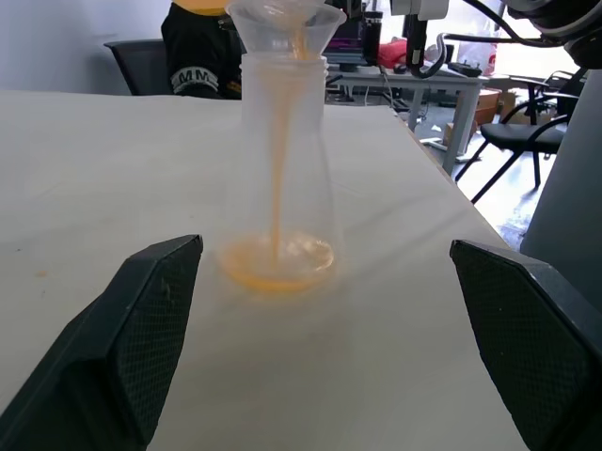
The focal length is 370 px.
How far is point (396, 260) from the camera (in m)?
0.27
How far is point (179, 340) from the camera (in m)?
0.08
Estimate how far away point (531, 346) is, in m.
0.07
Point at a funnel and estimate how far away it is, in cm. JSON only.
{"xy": [289, 21], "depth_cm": 16.2}
